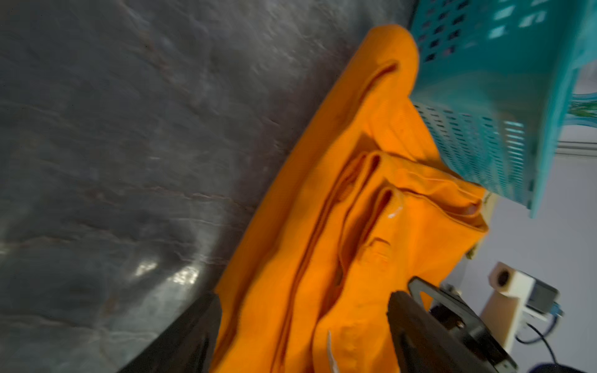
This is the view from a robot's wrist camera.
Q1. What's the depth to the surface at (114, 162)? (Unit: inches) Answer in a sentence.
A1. In camera coordinates, the surface at (114, 162) has a depth of 3.3 inches.

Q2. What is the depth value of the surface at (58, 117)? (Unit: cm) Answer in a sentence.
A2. Measured from the camera, the surface at (58, 117) is 7.2 centimeters away.

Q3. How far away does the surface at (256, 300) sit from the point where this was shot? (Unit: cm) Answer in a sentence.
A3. The surface at (256, 300) sits 11.0 centimeters from the camera.

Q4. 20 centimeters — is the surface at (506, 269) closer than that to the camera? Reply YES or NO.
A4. NO

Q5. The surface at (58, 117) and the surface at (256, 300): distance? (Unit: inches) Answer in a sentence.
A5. From the surface at (58, 117) to the surface at (256, 300) it is 4.2 inches.

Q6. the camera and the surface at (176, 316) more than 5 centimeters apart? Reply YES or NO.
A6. YES

